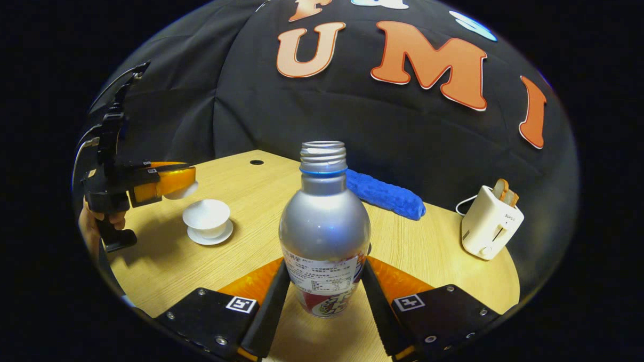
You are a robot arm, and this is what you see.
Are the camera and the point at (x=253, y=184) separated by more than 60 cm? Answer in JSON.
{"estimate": false}
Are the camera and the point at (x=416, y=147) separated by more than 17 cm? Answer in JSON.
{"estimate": true}
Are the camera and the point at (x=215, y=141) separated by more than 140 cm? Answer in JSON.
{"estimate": false}
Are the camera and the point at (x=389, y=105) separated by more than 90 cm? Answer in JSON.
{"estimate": false}
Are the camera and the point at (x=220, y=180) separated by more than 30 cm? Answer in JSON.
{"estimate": true}
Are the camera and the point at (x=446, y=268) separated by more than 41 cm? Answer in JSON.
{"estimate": false}
